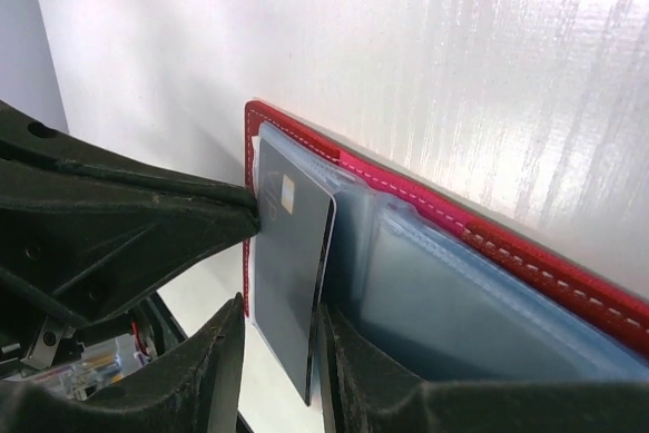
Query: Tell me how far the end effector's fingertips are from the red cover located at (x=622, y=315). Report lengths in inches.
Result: I'd put it at 3.9 inches.
